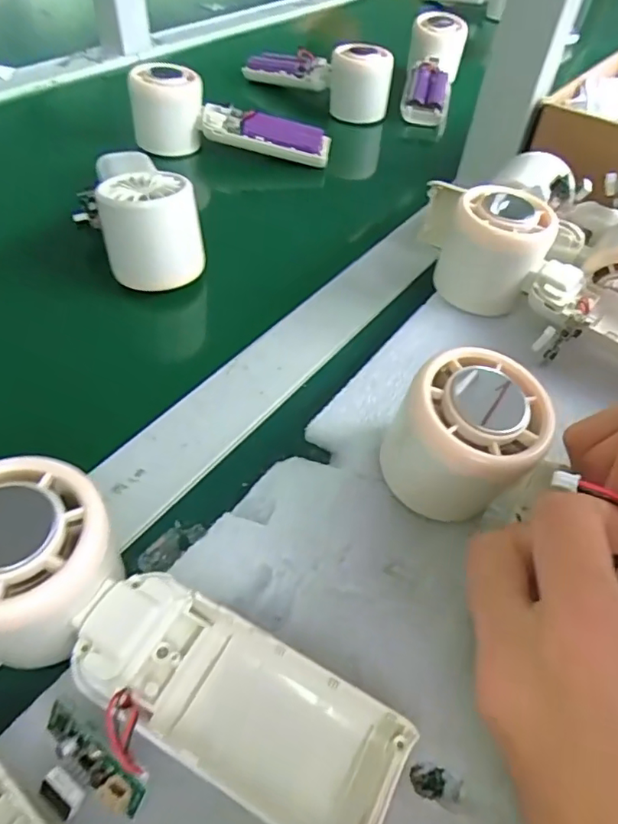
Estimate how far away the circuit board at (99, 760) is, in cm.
15.9
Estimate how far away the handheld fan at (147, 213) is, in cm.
32.7
